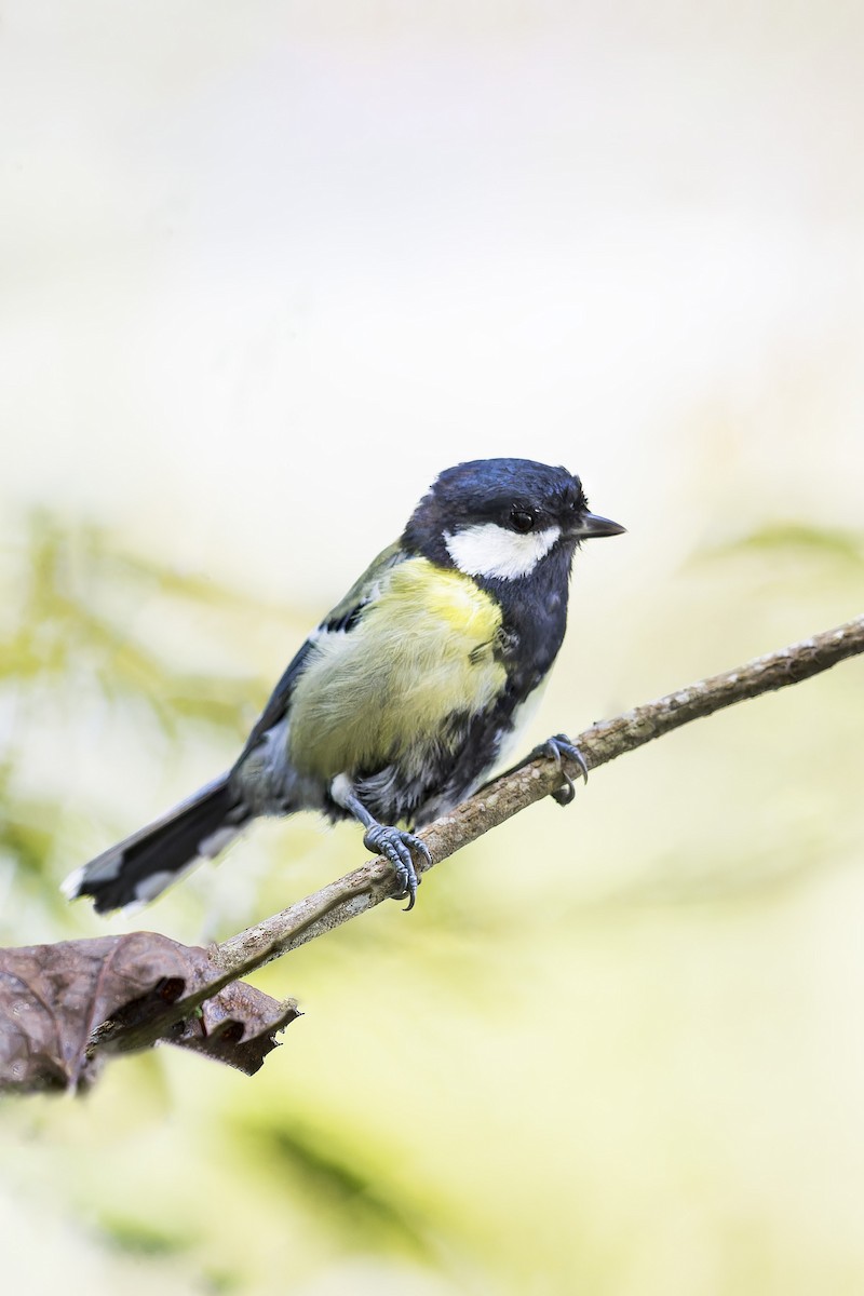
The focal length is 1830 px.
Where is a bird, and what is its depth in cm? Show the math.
Position in the image: (397, 685)
Edge pixels: (98, 909), (584, 501)
Size in the image = sqrt((584 - 98)**2 + (909 - 501)**2) = 635 px
Real size ~ 12.2 cm
Depth = focal length * real size / size in the image = 1830 * 12.2 / 635 = 35.2 cm
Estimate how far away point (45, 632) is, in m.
0.392
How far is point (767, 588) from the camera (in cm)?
41.8
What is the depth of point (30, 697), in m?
0.385
